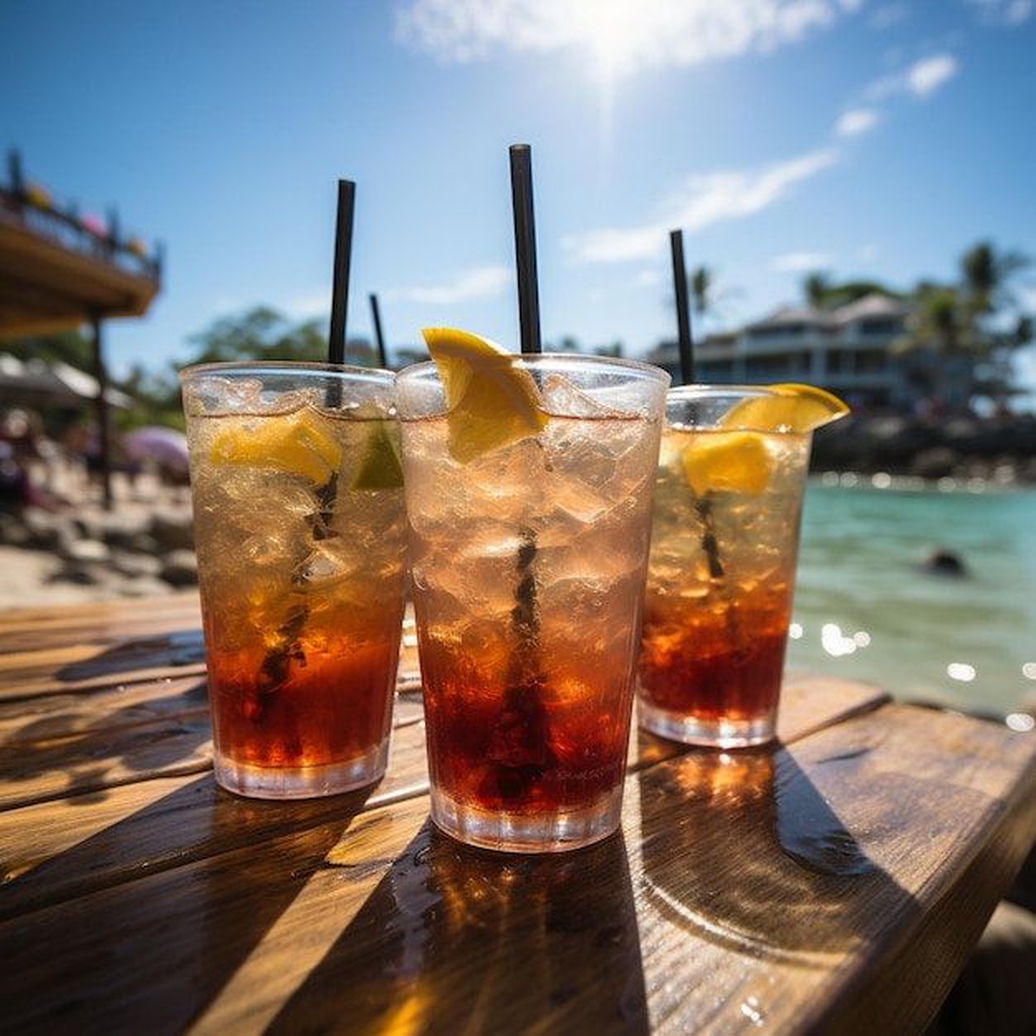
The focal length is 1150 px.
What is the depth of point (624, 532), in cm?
36.5
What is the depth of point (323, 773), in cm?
38.7
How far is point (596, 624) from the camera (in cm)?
35.9
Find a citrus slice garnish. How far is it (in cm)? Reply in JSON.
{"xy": [484, 393], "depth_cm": 33.6}
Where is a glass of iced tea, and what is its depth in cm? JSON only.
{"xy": [527, 583], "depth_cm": 35.3}
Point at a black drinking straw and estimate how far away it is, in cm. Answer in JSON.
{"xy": [523, 666], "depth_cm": 35.2}
